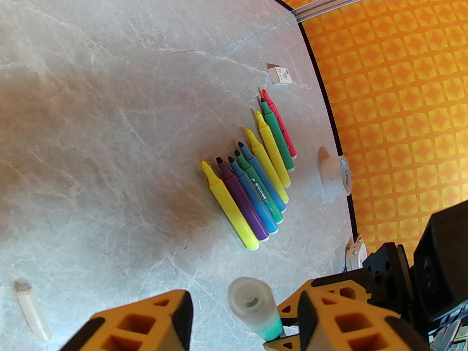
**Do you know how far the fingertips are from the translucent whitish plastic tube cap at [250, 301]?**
about 0.012 m

